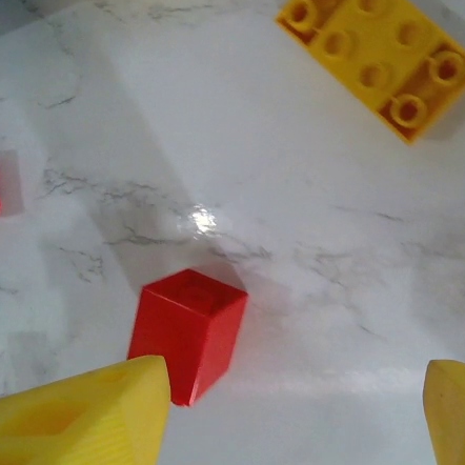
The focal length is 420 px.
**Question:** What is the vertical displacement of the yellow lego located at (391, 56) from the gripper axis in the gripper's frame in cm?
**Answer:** up 6

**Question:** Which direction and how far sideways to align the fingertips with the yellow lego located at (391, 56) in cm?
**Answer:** right 3

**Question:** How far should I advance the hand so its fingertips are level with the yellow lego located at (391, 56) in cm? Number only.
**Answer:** 7

